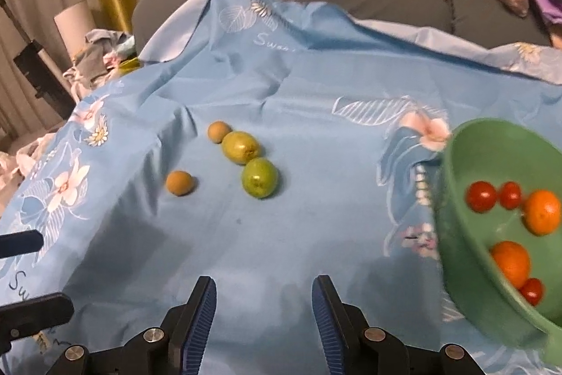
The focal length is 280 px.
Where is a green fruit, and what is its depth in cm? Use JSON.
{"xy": [258, 177], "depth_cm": 24.2}
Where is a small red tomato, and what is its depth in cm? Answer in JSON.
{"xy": [481, 196], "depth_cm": 19.6}
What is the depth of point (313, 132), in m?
0.30
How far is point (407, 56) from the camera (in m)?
0.42
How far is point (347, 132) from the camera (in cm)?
28.8
